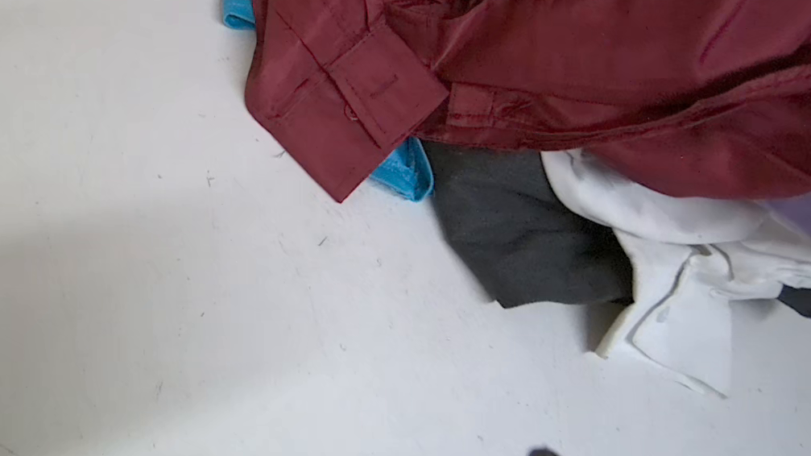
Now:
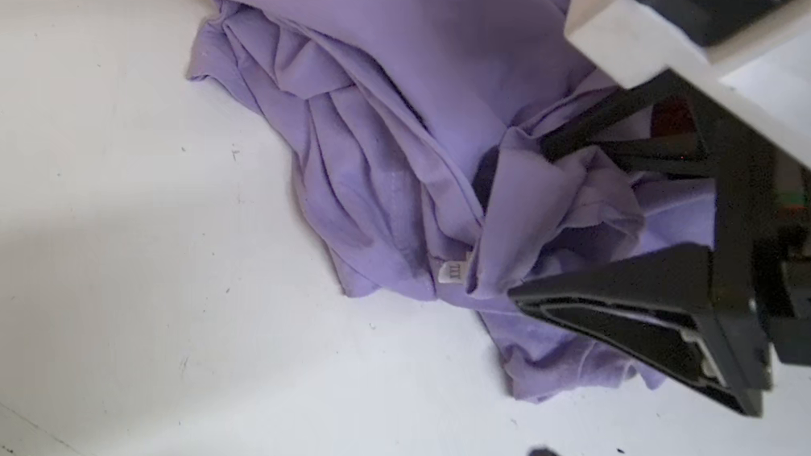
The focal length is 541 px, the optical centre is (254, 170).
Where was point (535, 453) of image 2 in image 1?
on the gripper
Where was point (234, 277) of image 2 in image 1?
[209, 301]
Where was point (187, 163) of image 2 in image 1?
[163, 190]
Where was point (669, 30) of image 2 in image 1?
moved
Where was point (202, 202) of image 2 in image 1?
[177, 228]
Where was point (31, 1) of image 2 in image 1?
[10, 33]
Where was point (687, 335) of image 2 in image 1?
moved
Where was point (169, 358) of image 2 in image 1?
[144, 381]
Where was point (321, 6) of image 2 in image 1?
moved
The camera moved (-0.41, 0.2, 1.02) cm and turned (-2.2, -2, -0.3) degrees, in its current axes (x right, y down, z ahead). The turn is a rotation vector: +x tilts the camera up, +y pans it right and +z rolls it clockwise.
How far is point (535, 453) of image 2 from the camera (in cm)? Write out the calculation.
Same point in image 1: it moves with the camera, so can't triangulate
Depth by eye ≈ 9.1 cm
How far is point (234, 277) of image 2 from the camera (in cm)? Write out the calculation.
Same point in image 1: (209, 301)
Lens distortion: small, but non-square pixels can throw off triangulation
Depth by eye ≈ 26.6 cm
